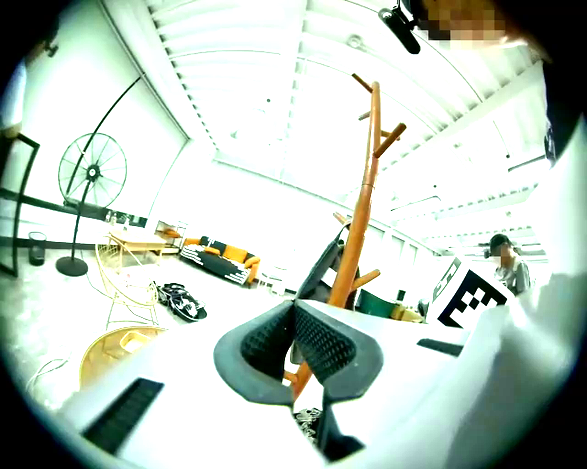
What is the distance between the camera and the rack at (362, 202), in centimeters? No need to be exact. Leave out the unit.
32
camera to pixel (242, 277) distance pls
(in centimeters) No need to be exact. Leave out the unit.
311
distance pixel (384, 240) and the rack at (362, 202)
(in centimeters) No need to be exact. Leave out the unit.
539
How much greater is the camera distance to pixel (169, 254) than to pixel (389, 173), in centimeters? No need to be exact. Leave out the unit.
56
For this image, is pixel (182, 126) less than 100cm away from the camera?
no
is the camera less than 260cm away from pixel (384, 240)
no
